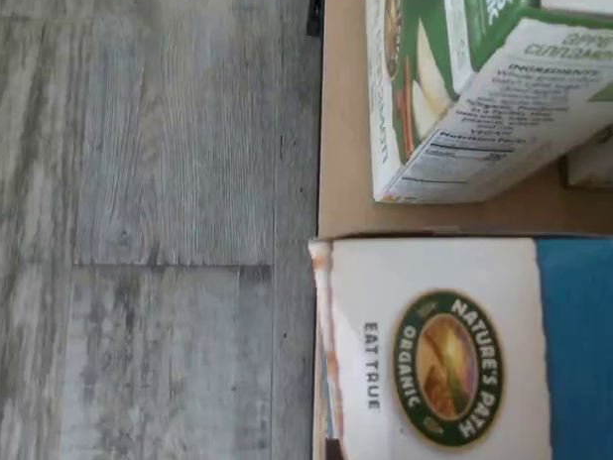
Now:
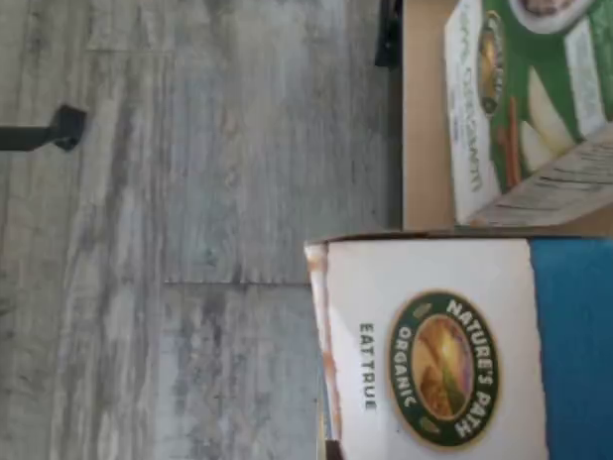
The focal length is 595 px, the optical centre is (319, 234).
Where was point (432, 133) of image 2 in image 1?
[352, 103]
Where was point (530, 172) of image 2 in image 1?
[420, 137]
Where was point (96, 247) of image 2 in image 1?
[3, 225]
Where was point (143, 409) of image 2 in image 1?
[49, 398]
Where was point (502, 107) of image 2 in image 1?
[400, 68]
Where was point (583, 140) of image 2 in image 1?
[458, 96]
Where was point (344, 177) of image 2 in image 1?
[272, 153]
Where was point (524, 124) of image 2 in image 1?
[414, 85]
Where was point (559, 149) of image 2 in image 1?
[440, 109]
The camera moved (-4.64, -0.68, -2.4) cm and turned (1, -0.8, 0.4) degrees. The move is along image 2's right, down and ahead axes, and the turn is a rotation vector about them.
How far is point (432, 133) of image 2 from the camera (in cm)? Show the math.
Same point in image 1: (352, 103)
Lens distortion: small
With the camera's turn undone = (352, 103) rotated by (-1, 0.8, -0.4) degrees = (359, 113)
Parallax in x = 359 - 432 = -73 px
Pixels from centre = 359 - 319 = 40 px
Depth = (focal length * move right - pixels from centre * move ahead) / parallax = (595 * (-4.64) - 40 * (-2.4)) / (-73) = (-2760.8 - (-96)) / (-73) = -2664.8 / (-73) = 36.5 cm
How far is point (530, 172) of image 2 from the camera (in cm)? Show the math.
Same point in image 1: (420, 137)
Lens distortion: small
With the camera's turn undone = (420, 137) rotated by (-1, 0.8, -0.4) degrees = (428, 147)
Parallax in x = 428 - 530 = -102 px
Pixels from centre = 428 - 319 = 109 px
Depth = (focal length * move right - pixels from centre * move ahead) / parallax = (595 * (-4.64) - 109 * (-2.4)) / (-102) = (-2760.8 - (-261.6)) / (-102) = -2499.2 / (-102) = 24.5 cm
